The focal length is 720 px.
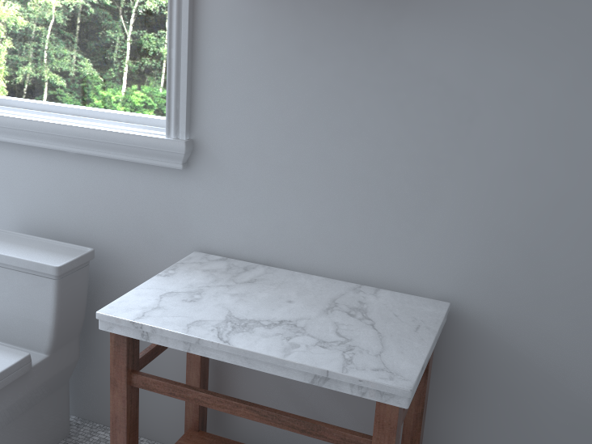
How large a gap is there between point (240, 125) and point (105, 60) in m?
12.4

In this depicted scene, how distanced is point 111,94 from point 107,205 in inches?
474

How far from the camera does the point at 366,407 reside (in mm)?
2277

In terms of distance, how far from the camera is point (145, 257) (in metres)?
2.43

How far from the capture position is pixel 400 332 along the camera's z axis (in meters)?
1.87

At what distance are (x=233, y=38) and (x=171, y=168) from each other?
0.47 m

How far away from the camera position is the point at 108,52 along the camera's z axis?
13731 mm

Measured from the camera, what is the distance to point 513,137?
191cm

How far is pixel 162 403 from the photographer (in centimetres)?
257

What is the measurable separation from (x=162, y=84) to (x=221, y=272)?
12.3 metres

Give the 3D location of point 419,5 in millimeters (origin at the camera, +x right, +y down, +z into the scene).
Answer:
(330, -580, 1904)

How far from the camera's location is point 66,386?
2.56 m

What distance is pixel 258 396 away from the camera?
7.92ft

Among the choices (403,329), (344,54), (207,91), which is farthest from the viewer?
(207,91)

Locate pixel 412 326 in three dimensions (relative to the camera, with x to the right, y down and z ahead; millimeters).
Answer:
(304, 273, 1908)

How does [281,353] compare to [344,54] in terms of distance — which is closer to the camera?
[281,353]

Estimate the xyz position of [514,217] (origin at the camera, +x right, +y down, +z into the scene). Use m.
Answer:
(0.59, -0.01, 1.96)

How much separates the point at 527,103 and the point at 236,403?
1072 mm

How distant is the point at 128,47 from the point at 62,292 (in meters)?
12.3

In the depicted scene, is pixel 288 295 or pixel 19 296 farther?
pixel 19 296

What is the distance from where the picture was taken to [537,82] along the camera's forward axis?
1852 millimetres

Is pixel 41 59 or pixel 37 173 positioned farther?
pixel 41 59

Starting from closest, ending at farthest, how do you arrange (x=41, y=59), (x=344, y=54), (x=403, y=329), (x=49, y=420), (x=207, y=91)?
(x=403, y=329)
(x=344, y=54)
(x=207, y=91)
(x=49, y=420)
(x=41, y=59)
